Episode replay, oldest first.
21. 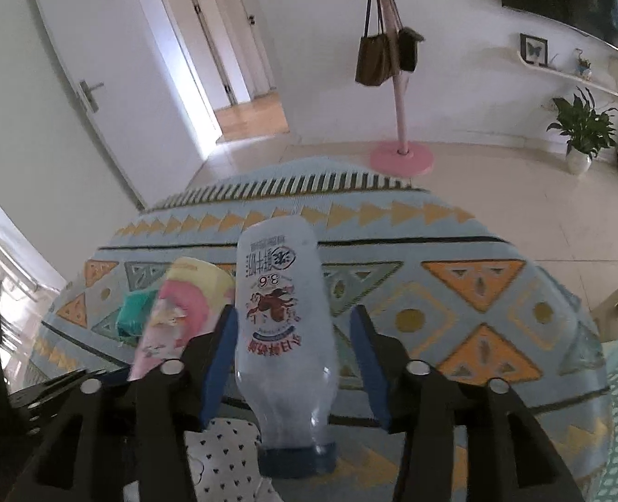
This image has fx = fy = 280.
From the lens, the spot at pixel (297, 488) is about 12 centimetres away.
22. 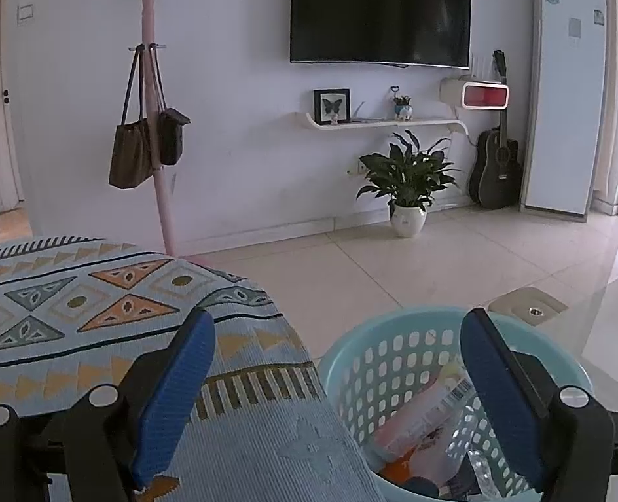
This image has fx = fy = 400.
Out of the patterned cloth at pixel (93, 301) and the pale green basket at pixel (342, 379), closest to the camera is the patterned cloth.
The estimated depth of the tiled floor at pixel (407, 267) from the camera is 181 centimetres.
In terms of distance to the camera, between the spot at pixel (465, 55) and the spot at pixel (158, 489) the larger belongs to the spot at pixel (465, 55).
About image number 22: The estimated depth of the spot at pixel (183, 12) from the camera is 146 centimetres.
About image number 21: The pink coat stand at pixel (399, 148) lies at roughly 147 centimetres from the camera.
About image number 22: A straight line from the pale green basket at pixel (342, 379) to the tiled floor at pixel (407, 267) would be 148 centimetres long.
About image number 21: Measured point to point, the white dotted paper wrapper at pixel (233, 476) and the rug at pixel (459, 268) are 21 centimetres apart.
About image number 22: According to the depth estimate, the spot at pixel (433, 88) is 206 centimetres from the camera.
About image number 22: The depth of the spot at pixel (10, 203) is 273 centimetres.
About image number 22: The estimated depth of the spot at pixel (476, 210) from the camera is 238 centimetres.
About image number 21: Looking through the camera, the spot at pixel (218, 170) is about 191 centimetres away.
